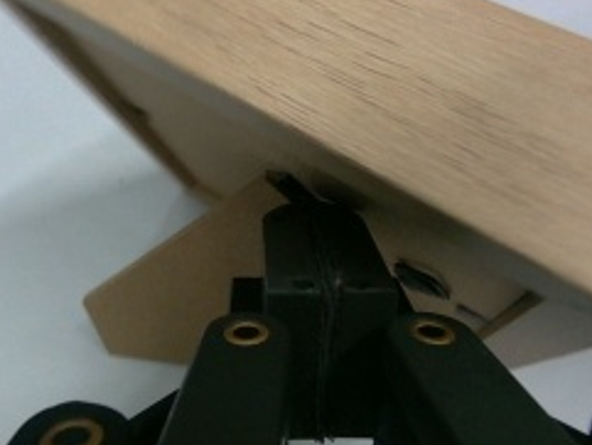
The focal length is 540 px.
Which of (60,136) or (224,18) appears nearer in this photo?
(224,18)

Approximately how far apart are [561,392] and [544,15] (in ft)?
0.668

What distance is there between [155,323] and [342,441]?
0.206ft

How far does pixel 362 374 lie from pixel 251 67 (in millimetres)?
44

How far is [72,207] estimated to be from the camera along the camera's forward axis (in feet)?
0.633

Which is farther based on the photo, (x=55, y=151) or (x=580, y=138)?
(x=55, y=151)

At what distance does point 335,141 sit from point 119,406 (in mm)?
121

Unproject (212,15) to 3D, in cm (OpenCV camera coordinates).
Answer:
(-1.1, -2.8, 7.2)

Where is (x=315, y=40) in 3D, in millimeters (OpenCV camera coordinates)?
(2, -24, 71)

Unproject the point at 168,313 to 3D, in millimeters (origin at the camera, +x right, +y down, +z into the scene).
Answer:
(-36, 25, 146)

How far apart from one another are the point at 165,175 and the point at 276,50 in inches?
5.62

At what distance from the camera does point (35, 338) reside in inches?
6.37

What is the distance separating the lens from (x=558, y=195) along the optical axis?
0.070 metres

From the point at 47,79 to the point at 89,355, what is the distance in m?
0.138

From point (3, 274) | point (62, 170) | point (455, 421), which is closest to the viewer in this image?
point (455, 421)

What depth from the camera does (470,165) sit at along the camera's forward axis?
70 mm

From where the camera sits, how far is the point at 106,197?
19.7 centimetres

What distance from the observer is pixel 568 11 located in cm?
28.8

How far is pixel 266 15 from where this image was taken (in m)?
0.072

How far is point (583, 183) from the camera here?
0.234 ft

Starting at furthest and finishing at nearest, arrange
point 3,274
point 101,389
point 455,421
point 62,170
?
point 62,170, point 3,274, point 101,389, point 455,421

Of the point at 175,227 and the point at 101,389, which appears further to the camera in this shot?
the point at 175,227

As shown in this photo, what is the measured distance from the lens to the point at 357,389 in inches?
2.96
